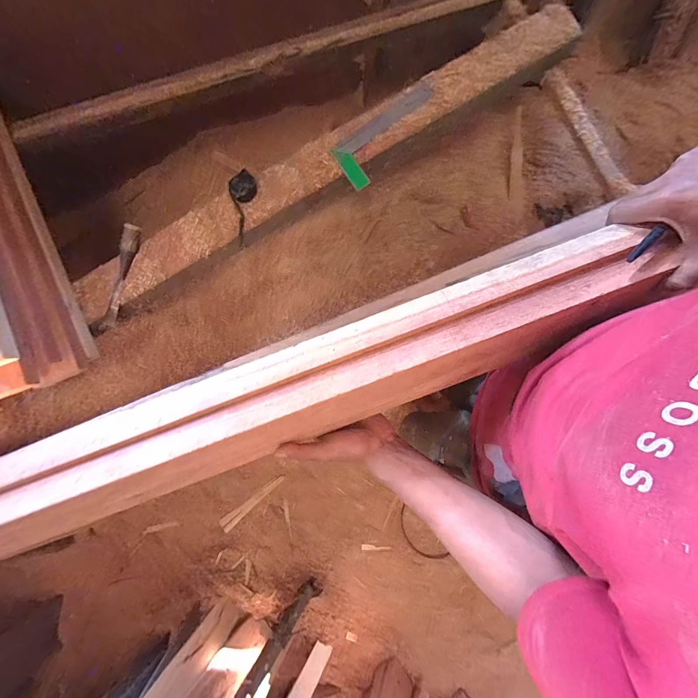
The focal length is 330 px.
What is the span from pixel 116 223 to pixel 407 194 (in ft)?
3.87

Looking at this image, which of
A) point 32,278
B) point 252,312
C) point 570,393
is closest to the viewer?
point 570,393

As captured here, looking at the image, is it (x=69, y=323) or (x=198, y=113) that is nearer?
(x=69, y=323)

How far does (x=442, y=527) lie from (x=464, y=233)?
1.11 meters

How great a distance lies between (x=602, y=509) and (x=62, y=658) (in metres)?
1.66

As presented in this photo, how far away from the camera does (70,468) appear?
13.47 inches

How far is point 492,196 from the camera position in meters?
1.19

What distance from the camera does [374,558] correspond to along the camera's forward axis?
4.176 feet

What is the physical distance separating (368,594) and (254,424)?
1.25 meters

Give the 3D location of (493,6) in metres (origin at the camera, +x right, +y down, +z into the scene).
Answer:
(0.425, -1.006, 0.956)

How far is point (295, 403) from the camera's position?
33.0cm

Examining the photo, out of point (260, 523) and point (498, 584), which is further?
point (260, 523)

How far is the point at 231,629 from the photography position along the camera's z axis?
3.651 feet

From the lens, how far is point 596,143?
0.87m

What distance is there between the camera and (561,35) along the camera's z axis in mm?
839

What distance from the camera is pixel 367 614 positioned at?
1.22 meters

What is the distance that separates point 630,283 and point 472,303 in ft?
0.50

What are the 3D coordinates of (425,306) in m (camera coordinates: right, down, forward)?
(0.080, -0.044, 0.338)

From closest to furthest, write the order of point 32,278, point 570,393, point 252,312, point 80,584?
point 570,393 → point 32,278 → point 252,312 → point 80,584

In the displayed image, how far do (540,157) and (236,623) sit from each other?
193.8 cm

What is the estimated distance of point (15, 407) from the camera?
1.00 meters

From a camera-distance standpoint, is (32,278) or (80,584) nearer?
(32,278)

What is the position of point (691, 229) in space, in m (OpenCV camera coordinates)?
(0.314, -0.110, 0.298)
